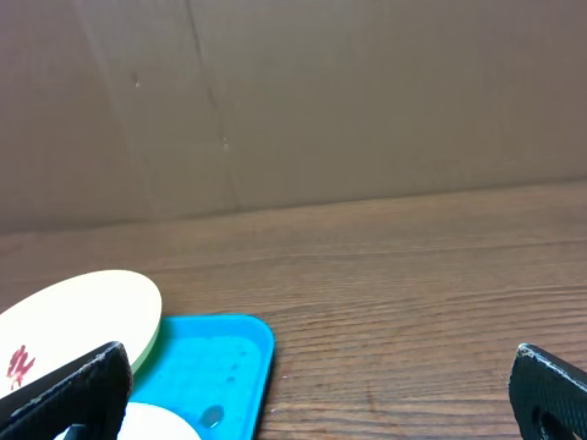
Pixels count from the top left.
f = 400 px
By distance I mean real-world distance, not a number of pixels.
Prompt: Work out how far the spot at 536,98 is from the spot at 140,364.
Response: The 3D distance between the spot at 536,98 and the spot at 140,364 comes to 58.2 cm.

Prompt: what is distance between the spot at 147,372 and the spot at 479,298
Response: The estimated distance from the spot at 479,298 to the spot at 147,372 is 31.6 cm.

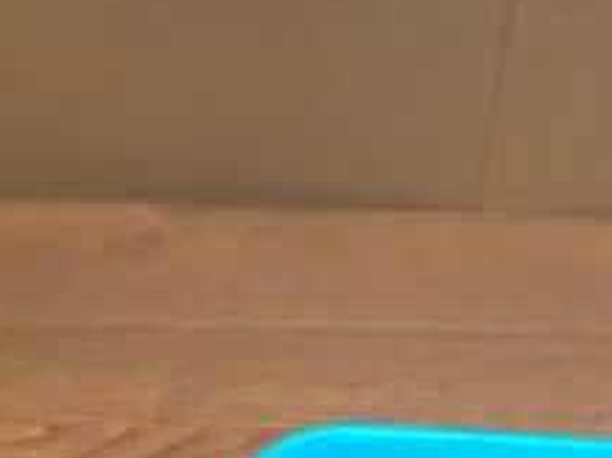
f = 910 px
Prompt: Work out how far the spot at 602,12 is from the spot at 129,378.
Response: The 3D distance between the spot at 602,12 and the spot at 129,378 comes to 36.9 cm.

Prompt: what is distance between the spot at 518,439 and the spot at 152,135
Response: The estimated distance from the spot at 152,135 to the spot at 518,439 is 35.2 cm.

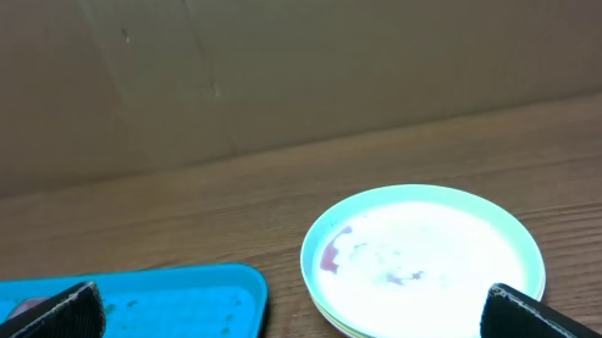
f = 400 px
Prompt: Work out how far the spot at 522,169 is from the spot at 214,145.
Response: The 3D distance between the spot at 522,169 and the spot at 214,145 comes to 44.7 cm.

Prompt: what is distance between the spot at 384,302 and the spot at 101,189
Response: The estimated distance from the spot at 101,189 to the spot at 384,302 is 53.5 cm.

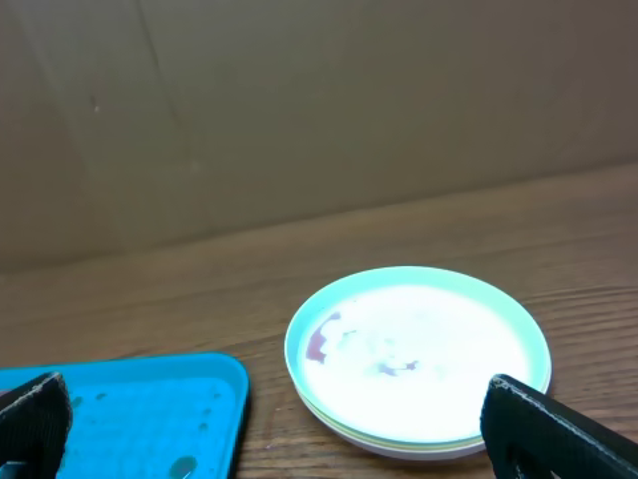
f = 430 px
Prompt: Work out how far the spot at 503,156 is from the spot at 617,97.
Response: The 3D distance between the spot at 503,156 and the spot at 617,97 comes to 14.4 cm.

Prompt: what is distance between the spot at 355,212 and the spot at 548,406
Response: The estimated distance from the spot at 548,406 to the spot at 355,212 is 55.8 cm.

